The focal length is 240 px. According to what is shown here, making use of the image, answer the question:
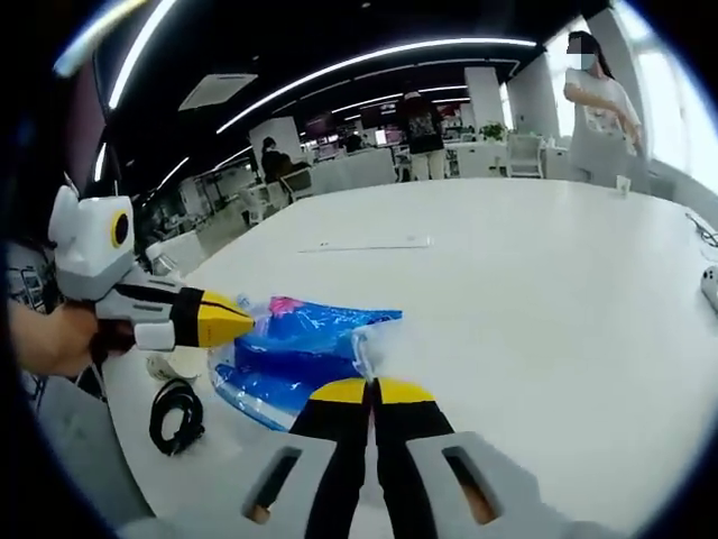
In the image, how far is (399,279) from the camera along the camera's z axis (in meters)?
0.355

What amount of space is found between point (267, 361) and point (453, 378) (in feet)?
0.528

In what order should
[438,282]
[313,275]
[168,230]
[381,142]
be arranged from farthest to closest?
[168,230], [381,142], [313,275], [438,282]

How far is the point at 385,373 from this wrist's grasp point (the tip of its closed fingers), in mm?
101

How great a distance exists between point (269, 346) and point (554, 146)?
343.8 cm

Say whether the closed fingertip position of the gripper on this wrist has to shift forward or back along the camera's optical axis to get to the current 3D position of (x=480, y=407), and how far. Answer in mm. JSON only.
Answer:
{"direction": "forward", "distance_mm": 34}

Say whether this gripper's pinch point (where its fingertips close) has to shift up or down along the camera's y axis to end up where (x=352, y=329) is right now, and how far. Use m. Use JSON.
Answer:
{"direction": "up", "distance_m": 0.020}

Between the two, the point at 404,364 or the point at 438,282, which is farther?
the point at 438,282

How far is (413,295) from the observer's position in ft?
1.030

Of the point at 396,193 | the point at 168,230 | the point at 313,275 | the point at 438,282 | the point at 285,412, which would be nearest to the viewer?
the point at 285,412

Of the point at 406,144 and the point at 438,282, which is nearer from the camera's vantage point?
the point at 438,282

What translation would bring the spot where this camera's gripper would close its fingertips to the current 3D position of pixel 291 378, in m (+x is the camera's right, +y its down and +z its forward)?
(-0.062, 0.012, 0.007)

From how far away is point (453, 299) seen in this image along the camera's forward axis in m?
0.288

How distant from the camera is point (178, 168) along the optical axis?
3.818 m

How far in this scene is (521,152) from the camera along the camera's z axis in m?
2.128

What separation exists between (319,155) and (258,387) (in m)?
3.807

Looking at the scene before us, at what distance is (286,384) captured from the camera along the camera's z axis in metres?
0.133

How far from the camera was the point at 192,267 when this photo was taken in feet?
5.512

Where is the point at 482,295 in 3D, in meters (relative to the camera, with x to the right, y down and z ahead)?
(0.145, 0.029, 0.279)

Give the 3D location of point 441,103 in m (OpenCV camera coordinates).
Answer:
(1.598, -3.801, 4.141)

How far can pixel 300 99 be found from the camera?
427.6cm

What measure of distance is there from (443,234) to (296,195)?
9.439 feet

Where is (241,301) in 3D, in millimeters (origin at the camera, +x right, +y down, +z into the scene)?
(-216, 48, 354)

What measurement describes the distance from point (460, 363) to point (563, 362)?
0.370 feet

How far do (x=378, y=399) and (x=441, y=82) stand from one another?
5.951m

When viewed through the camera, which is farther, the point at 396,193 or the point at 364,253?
the point at 396,193

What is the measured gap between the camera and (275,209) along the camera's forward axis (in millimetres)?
3055
